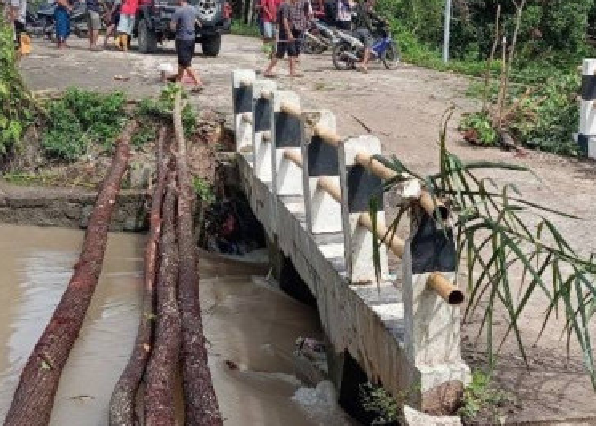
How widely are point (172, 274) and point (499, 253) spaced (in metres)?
4.56

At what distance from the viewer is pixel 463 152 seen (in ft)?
39.7

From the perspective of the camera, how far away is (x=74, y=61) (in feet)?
64.7

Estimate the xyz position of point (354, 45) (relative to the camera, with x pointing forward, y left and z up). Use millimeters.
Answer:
(19800, -1003, 2956)

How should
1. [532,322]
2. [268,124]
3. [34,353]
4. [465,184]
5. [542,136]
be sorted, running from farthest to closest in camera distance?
[542,136] → [268,124] → [34,353] → [532,322] → [465,184]

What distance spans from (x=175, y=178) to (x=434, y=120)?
3.96 m

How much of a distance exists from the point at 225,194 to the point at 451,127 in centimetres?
313

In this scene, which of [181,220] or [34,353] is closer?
[34,353]

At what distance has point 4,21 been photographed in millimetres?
13724

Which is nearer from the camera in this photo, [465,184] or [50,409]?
[465,184]

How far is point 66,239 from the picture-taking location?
1205cm

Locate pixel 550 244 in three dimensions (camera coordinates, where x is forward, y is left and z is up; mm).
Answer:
(7643, -1737, -217)

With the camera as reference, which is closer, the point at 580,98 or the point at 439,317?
the point at 439,317

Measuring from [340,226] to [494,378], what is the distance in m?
3.03

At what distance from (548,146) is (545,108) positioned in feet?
2.39

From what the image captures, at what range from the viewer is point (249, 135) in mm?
11905

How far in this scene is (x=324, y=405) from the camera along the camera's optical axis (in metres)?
7.12

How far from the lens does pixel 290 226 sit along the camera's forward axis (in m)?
8.80

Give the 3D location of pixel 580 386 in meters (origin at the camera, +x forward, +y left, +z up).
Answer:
(4.66, -1.19, -0.73)

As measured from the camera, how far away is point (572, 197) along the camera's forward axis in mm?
9341

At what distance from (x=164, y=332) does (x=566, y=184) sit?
14.5ft

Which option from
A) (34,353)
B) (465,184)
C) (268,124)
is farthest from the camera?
(268,124)

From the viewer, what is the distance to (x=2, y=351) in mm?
8442
